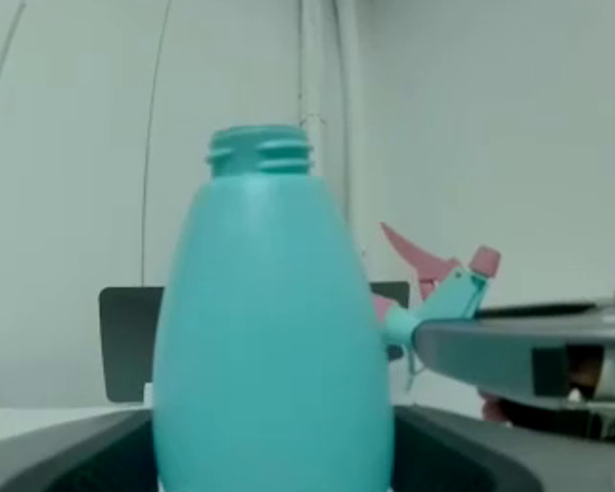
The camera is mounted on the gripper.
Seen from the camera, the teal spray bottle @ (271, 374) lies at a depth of 2.0 in.
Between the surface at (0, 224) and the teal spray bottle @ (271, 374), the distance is 33.6 in.
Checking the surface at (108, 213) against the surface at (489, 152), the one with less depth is the surface at (108, 213).
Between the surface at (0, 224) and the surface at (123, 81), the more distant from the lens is the surface at (123, 81).
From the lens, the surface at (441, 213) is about 38.0 in away.
